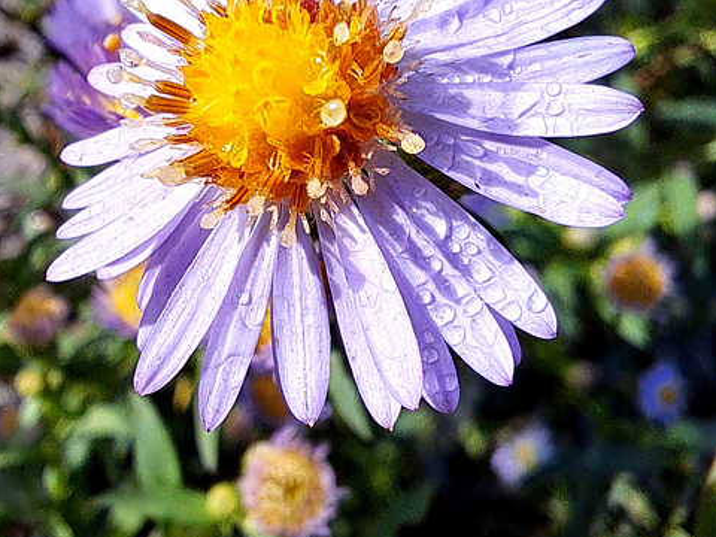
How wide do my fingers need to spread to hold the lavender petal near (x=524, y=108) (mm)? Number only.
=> 3
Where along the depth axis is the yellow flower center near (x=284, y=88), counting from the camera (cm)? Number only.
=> 9.1
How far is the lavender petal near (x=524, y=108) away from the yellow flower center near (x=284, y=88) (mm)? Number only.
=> 16
